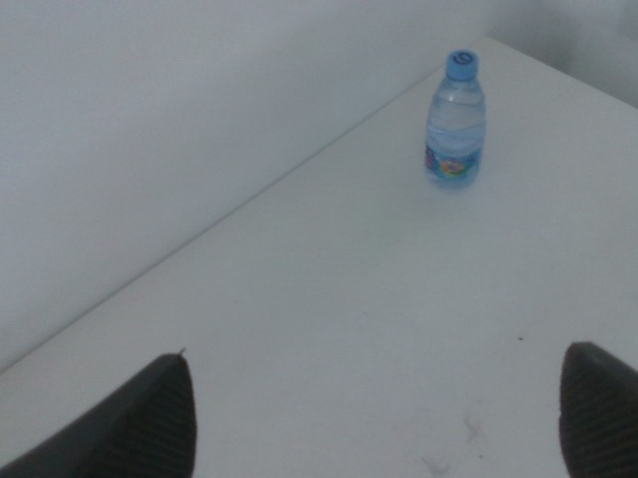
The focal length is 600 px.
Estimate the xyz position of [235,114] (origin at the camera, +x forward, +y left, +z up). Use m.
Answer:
(0.645, 0.087, 0.131)

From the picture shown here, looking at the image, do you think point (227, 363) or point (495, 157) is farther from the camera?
point (495, 157)

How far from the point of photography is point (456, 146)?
2.126ft

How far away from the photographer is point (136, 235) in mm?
654

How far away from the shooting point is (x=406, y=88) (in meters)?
0.824

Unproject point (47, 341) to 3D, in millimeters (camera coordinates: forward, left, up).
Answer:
(659, 285, -109)

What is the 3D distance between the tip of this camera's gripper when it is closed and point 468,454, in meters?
0.448

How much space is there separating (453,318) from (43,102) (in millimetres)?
416

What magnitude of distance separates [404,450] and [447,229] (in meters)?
0.254

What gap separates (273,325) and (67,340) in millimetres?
219

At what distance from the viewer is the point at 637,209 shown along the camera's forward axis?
0.651 m

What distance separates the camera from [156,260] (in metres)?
0.696

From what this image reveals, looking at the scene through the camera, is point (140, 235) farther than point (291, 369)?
Yes

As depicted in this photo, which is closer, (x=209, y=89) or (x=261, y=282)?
(x=209, y=89)

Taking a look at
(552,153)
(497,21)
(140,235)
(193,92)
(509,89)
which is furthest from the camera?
(497,21)

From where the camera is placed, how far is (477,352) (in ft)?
1.891

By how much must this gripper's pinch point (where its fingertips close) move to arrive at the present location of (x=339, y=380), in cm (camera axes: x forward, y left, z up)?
(46.2, -0.8, -10.8)

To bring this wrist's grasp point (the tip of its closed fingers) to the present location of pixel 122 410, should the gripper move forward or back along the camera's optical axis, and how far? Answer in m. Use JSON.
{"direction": "back", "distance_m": 0.024}

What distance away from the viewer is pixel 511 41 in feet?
3.090

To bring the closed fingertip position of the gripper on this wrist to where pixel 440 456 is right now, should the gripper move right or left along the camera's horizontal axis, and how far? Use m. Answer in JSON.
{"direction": "right", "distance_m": 0.094}

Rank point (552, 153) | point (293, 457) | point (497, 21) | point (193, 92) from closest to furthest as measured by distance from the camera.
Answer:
1. point (293, 457)
2. point (193, 92)
3. point (552, 153)
4. point (497, 21)

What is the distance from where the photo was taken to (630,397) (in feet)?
0.291

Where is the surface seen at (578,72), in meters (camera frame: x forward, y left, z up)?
(0.979, -0.432, 0.278)

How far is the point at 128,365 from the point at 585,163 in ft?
1.838

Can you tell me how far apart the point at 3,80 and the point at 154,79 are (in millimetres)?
126

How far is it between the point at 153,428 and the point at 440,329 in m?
0.522

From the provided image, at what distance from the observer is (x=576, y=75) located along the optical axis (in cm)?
98.5
